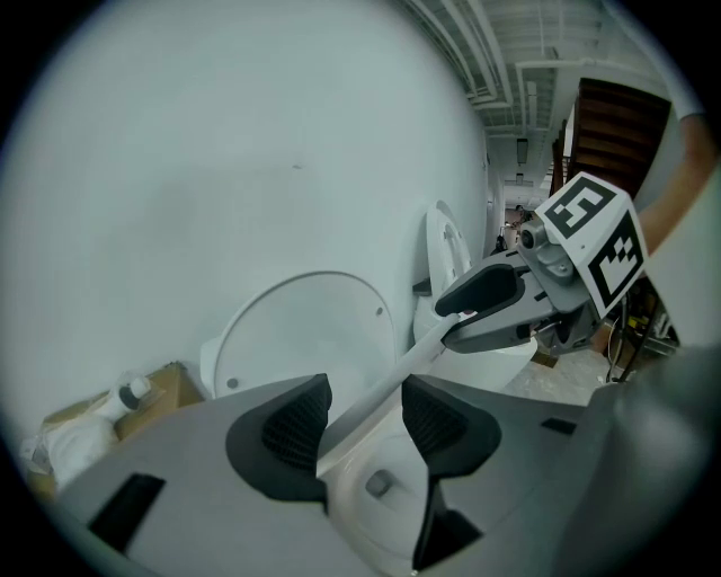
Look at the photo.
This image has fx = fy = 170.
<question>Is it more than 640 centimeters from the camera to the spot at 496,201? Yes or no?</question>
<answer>no</answer>
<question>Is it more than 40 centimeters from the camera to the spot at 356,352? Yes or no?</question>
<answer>no</answer>
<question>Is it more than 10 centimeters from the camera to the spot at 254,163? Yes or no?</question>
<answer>yes</answer>
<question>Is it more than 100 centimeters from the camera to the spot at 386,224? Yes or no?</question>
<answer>no</answer>
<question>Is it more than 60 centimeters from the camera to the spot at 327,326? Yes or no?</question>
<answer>no</answer>
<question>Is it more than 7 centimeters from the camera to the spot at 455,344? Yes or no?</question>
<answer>yes</answer>
